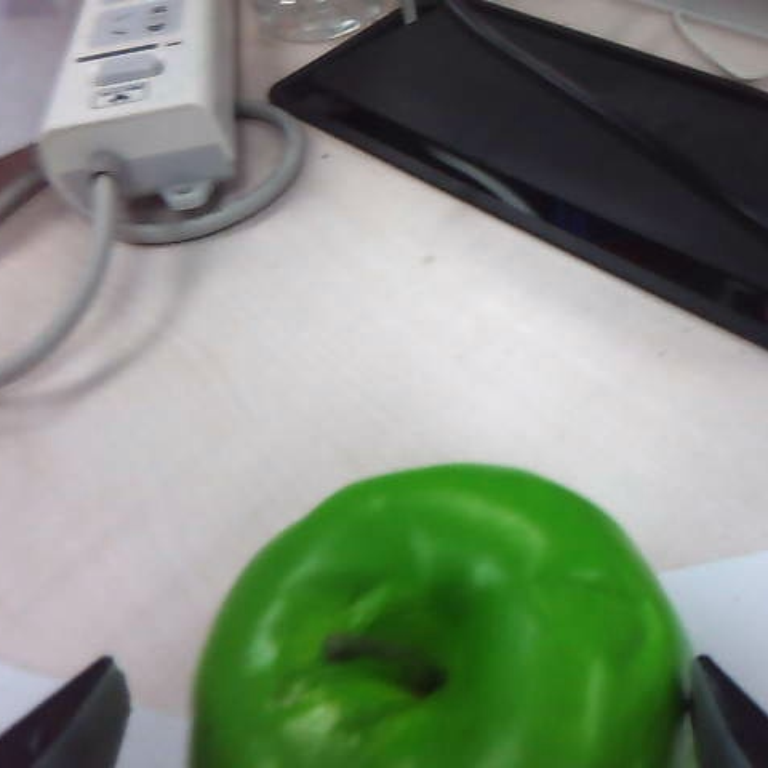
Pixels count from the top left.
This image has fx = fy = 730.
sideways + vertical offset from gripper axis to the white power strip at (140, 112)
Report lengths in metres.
0.10 metres left, 0.03 metres up
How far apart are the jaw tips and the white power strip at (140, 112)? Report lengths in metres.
roughly 0.21 metres
